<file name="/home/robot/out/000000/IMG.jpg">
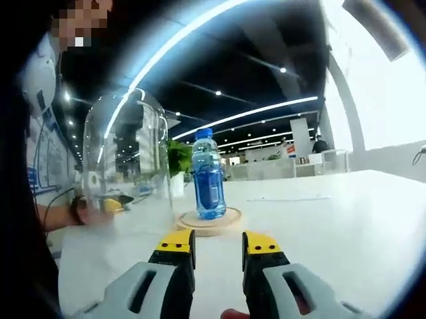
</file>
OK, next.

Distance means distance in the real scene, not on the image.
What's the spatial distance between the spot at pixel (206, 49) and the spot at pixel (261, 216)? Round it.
Roughly 2.6 m.
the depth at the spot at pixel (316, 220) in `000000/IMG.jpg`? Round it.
Roughly 0.2 m.
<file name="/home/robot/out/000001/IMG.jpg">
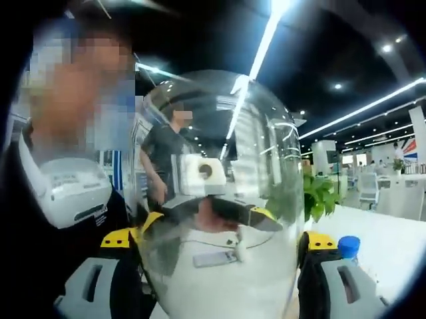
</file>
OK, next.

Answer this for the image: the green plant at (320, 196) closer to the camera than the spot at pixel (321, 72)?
Yes.
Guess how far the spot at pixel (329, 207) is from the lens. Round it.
Roughly 0.4 m.
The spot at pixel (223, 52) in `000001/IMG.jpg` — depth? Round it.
Roughly 1.7 m.
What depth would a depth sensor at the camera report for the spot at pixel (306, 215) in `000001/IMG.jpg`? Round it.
Roughly 0.4 m.
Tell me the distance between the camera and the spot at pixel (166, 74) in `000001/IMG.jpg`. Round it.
Roughly 2.0 m.
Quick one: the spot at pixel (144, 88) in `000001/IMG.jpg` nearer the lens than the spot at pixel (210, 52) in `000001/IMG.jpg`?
No.
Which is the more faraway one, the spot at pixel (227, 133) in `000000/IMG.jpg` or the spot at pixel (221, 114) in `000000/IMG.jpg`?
The spot at pixel (227, 133) in `000000/IMG.jpg`.
